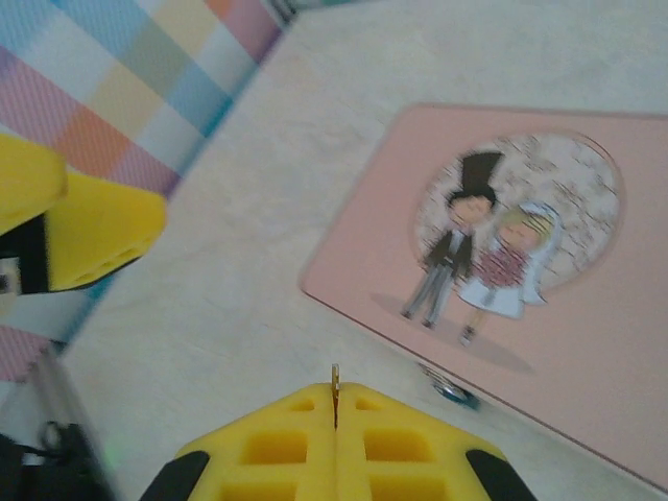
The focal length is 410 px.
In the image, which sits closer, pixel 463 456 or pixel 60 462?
pixel 463 456

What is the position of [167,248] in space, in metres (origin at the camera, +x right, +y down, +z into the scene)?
(-0.237, -0.004, 0.599)

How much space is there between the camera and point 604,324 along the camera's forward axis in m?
0.189

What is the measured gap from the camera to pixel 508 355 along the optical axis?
20.5 centimetres

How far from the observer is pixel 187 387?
0.444 metres

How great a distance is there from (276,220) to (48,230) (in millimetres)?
318

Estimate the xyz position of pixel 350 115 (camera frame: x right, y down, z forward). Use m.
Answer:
(0.026, -0.170, 0.509)

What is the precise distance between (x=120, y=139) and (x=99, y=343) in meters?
0.324

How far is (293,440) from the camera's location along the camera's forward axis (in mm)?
72

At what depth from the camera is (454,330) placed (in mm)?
227

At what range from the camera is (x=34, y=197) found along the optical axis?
0.113 metres

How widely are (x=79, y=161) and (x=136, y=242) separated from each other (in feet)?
1.837

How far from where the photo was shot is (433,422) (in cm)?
7.2

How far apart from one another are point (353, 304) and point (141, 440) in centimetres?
32.9

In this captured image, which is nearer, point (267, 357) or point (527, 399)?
point (527, 399)

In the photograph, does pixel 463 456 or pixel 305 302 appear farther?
pixel 305 302

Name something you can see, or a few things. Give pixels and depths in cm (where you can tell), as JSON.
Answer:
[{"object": "pink tin", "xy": [543, 344], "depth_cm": 19.9}, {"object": "padlock", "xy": [449, 391], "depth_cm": 24.7}, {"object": "key", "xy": [335, 378]}]

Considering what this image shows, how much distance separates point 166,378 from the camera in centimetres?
46.9
